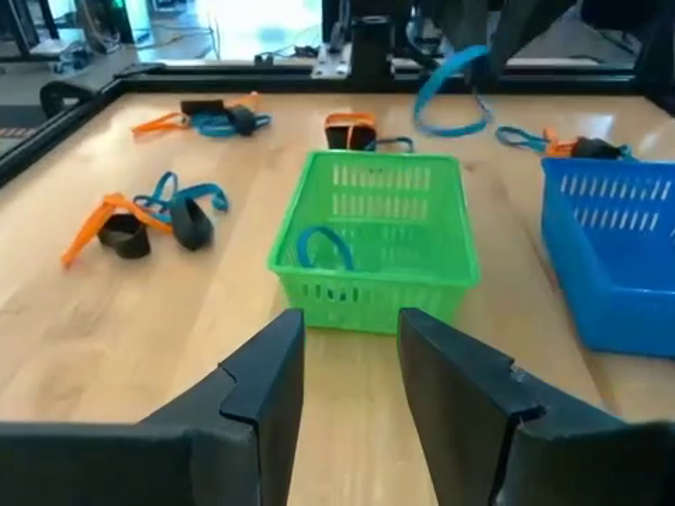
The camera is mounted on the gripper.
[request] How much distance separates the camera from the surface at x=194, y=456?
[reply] approx. 1.4 in
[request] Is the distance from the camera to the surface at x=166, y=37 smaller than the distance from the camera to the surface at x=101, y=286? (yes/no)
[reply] no
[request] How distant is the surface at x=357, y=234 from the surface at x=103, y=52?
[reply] approx. 164.5 in
